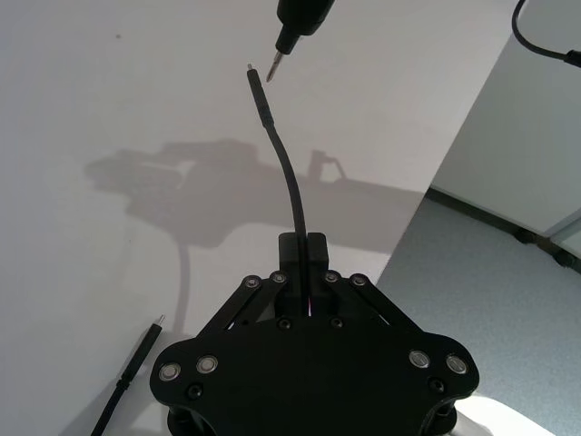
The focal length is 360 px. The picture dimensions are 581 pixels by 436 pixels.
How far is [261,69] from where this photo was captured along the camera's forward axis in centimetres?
36.3

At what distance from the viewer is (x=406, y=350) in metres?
0.10

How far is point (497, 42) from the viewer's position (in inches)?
18.46

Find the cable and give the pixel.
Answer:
(286, 173)

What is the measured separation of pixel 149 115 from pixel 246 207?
0.12 meters

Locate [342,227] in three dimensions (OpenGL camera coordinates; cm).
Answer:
(4.0, -0.4, -27.9)

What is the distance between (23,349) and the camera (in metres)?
0.20

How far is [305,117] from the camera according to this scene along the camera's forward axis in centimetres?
33.7

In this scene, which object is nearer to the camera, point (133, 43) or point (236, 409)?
point (236, 409)

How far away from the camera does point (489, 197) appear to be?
1229mm

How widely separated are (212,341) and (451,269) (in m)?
1.28

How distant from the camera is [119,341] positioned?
0.697ft

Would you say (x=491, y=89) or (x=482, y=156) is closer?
(x=491, y=89)

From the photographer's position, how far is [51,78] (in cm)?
31.3

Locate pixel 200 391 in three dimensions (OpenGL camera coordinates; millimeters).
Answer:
(-24, -45, -96)

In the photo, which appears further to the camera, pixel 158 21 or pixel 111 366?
pixel 158 21

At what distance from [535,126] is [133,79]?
40.72 inches

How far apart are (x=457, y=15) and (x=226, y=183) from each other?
1.413 ft
